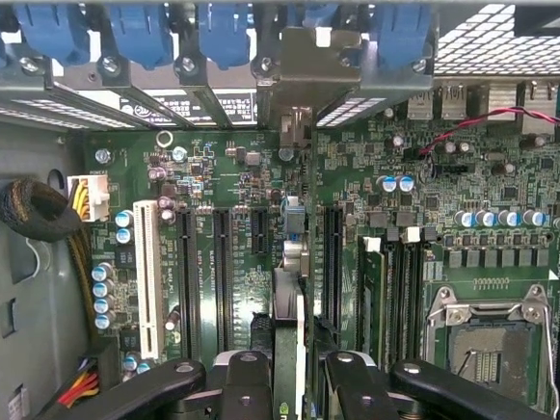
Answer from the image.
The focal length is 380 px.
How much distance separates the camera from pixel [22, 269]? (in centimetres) 16.2 cm
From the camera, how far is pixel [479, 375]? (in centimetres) 23.0 cm
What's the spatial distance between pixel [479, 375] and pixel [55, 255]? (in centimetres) 25.0 cm
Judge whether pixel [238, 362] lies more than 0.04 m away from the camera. yes
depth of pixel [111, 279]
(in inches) 8.2 in
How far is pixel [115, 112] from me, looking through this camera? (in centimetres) 14.8 cm
